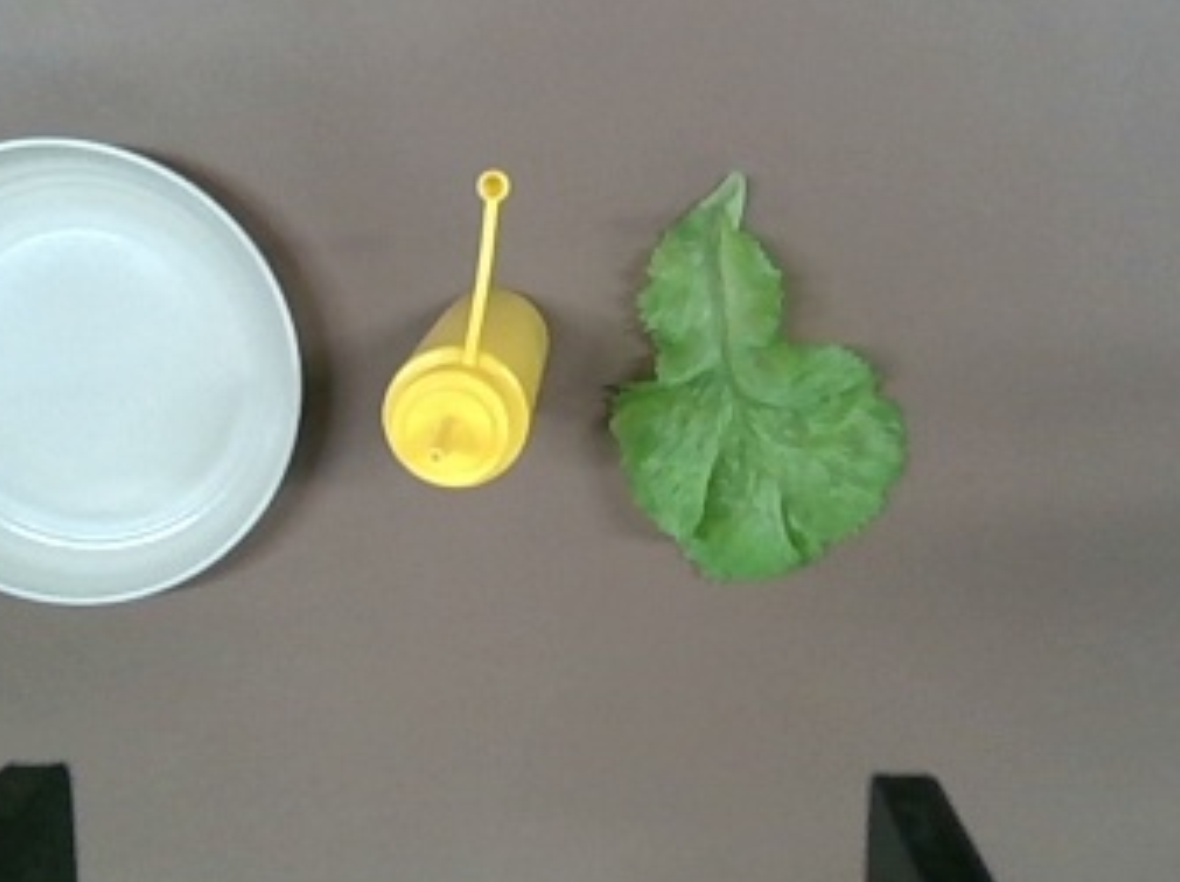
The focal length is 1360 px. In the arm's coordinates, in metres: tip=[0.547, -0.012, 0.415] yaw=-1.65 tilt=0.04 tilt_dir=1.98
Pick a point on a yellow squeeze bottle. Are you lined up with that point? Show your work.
Yellow squeeze bottle: at (460, 404)
Where the gripper would land: (569, 322)
Offset right in the image ≈ -0.031 m
Offset up in the image ≈ -0.003 m
Image right, in the arm's axes = (cos(yaw), sin(yaw)) = (cos(-1.65), sin(-1.65)) = (-0.079, -0.997)
Image up, in the arm's axes = (-sin(yaw), cos(yaw)) = (0.997, -0.079)
Move = offset right × image right + offset up × image up = -0.031 × (-0.079, -0.997) + (-0.003) × (0.997, -0.079) = (-0.001, 0.031) m
New position = tip + move = (0.547, -0.012) + (-0.001, 0.031) = (0.546, 0.019) m
Length of the move = √((-0.001)² + 0.031²) = 0.031 m
Lined up (within 0.02 m)? 0.031 ≥ 0.02, so no
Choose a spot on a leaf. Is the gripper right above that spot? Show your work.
Leaf: at (761, 446)
Where the gripper would land: (569, 322)
Offset right in the image ≈ 0.080 m
Offset up in the image ≈ -0.052 m
Image right, in the arm's axes = (cos(yaw), sin(yaw)) = (cos(-1.65), sin(-1.65)) = (-0.079, -0.997)
Image up, in the arm's axes = (-sin(yaw), cos(yaw)) = (0.997, -0.079)
Move = offset right × image right + offset up × image up = 0.080 × (-0.079, -0.997) + (-0.052) × (0.997, -0.079) = (-0.058, -0.076) m
New position = tip + move = (0.547, -0.012) + (-0.058, -0.076) = (0.489, -0.088) m
Length of the move = √((-0.058)² + (-0.076)²) = 0.096 m
Lined up (within 0.02 m)? 0.096 ≥ 0.02, so no
